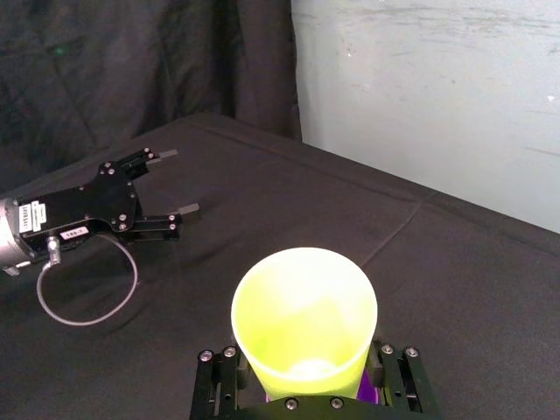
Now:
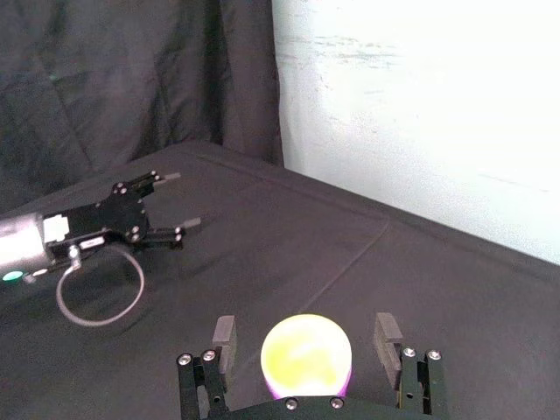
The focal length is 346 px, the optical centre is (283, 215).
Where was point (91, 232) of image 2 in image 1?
[72, 221]
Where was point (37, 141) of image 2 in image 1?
[34, 115]
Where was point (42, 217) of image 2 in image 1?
[17, 204]
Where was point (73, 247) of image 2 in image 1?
[51, 238]
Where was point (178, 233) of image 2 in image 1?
[172, 221]
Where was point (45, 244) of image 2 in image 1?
[18, 236]
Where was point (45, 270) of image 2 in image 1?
[28, 262]
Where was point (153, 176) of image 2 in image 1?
[146, 154]
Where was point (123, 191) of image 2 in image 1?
[111, 172]
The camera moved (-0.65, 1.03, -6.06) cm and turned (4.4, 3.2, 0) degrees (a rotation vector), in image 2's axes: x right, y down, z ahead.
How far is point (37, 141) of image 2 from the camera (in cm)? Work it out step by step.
Match in image 1: (34, 115)
Lens distortion: small
Without the rotation = (34, 115) rotated by (-4.4, -3.2, 0) degrees = (9, 140)
Parallax in x = 9 - 37 = -28 px
Pixels from centre = 9 - 283 = -274 px
Depth = (focal length * move right - pixels from centre * move ahead) / parallax = (346 * (-0.65) - (-274) * (-6.06)) / (-28) = (-224.9 - 1660.44) / (-28) = -1885.34 / (-28) = 67.3 cm
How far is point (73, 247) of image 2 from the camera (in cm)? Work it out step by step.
Match in image 1: (51, 238)
Lens distortion: small
Without the rotation = (51, 238) rotated by (-4.4, -3.2, 0) degrees = (20, 266)
Parallax in x = 20 - 73 = -53 px
Pixels from centre = 20 - 283 = -263 px
Depth = (focal length * move right - pixels from centre * move ahead) / parallax = (346 * (-0.65) - (-263) * (-6.06)) / (-53) = (-224.9 - 1593.78) / (-53) = -1818.68 / (-53) = 34.3 cm
